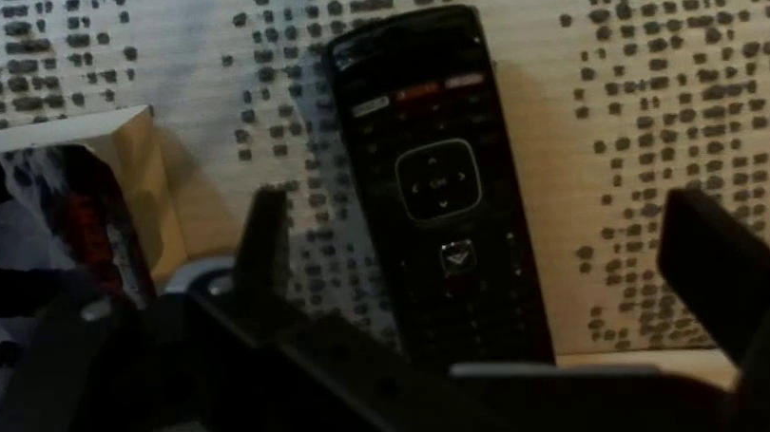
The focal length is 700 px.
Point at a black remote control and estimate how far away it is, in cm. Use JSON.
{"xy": [408, 63], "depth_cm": 21.8}
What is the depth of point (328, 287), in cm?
25.9
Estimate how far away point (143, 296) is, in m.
0.221
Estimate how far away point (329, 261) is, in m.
0.256
